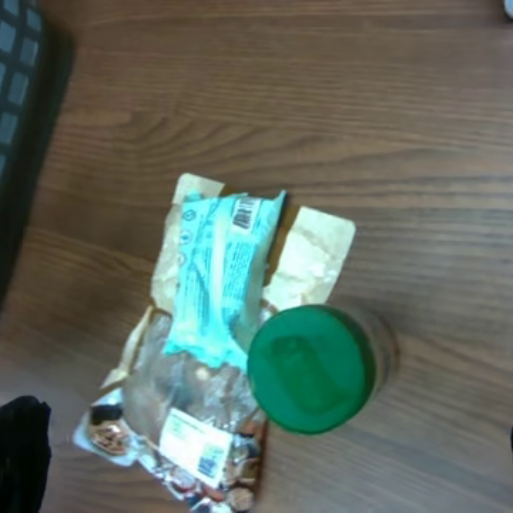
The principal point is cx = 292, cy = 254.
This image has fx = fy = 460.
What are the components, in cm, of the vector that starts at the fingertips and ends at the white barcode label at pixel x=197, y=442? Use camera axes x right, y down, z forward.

(-6.4, 9.3, 21.8)

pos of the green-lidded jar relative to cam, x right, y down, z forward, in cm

(1.5, 5.1, 23.5)

